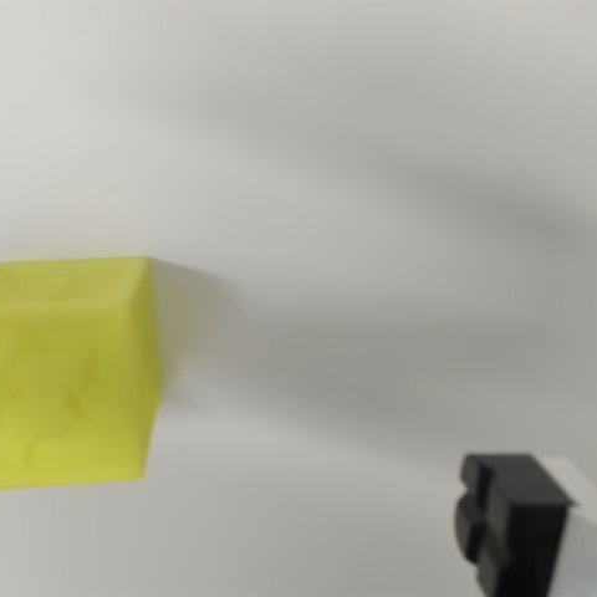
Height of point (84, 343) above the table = 5 centimetres
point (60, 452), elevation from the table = 5 centimetres
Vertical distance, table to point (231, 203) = 0 centimetres
